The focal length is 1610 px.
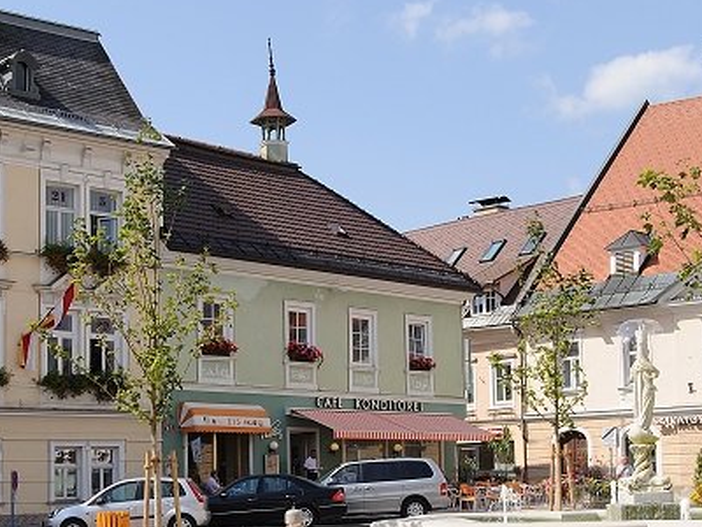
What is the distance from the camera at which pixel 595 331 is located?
55041 millimetres

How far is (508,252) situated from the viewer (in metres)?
64.0

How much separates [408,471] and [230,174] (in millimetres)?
11476

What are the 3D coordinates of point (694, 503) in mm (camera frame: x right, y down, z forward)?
(6531, 4564, 31025)

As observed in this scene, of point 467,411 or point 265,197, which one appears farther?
point 467,411

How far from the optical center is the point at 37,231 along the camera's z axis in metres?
38.9

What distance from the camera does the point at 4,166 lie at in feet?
126

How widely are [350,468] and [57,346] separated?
13.3 metres

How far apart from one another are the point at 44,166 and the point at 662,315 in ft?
75.4

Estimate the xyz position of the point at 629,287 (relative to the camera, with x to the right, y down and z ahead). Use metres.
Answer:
(9.34, 0.79, 54.60)

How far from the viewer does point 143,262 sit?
24932mm

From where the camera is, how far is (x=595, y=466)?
53.1 m

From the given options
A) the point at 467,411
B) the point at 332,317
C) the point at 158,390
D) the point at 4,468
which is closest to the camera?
the point at 158,390

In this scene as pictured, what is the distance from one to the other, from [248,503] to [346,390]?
974cm

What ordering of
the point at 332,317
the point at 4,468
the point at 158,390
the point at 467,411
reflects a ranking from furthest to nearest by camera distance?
the point at 467,411 → the point at 332,317 → the point at 4,468 → the point at 158,390

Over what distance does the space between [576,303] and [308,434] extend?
32.3ft

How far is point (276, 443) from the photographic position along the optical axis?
4396 centimetres

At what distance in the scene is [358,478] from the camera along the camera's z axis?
131ft

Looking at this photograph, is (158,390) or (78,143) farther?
(78,143)

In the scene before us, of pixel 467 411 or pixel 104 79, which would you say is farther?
pixel 467 411

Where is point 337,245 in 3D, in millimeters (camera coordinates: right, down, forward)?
(-396, -548, 47889)

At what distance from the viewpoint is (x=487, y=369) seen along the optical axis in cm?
5966

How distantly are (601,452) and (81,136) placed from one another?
23.1 m
